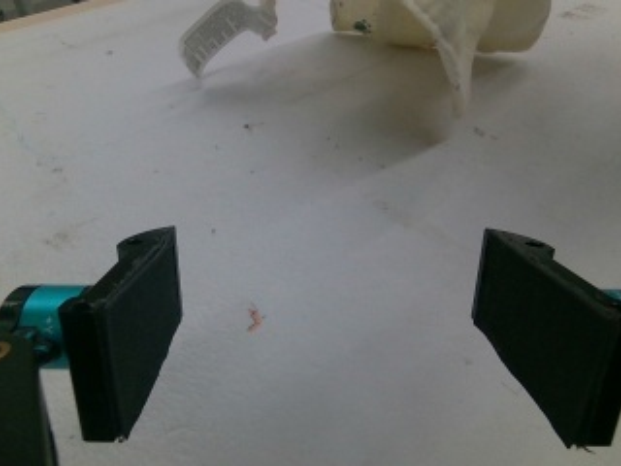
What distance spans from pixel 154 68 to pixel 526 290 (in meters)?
0.308

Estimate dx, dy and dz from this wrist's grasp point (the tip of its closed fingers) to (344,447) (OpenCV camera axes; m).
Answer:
(0.008, 0.067, 0.033)

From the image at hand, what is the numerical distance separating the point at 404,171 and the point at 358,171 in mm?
27

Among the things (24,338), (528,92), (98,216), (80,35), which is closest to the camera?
(24,338)

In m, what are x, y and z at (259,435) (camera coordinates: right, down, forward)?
(-0.018, 0.072, 0.148)

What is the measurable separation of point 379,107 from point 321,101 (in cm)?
3.9

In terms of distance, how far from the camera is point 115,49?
33.1cm

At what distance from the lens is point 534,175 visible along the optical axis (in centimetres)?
24.5

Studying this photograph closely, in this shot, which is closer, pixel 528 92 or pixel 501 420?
pixel 501 420

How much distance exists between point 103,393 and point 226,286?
0.119m

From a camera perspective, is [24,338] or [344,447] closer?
[24,338]

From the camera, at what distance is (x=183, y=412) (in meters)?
0.151

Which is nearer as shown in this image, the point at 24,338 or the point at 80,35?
the point at 24,338

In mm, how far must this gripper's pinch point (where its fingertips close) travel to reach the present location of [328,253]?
89

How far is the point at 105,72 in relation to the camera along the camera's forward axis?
12.08 inches

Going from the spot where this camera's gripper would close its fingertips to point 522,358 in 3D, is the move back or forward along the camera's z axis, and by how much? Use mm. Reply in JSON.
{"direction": "back", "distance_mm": 26}

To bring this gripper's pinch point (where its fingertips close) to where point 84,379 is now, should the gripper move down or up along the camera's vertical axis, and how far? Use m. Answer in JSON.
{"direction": "down", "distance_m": 0.017}

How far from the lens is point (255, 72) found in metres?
0.311

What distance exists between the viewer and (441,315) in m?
0.183

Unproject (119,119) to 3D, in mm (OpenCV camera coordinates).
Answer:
(-125, -74, 268)

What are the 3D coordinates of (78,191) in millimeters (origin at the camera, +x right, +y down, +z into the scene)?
(-127, -23, 223)

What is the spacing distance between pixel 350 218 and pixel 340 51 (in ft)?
0.597

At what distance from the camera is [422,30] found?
32.3cm

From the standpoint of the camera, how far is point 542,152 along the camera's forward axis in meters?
0.259

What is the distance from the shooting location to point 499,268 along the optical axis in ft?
0.314

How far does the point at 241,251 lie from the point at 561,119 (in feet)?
0.751

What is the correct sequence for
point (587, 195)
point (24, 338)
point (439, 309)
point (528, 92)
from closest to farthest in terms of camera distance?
point (24, 338) < point (439, 309) < point (587, 195) < point (528, 92)
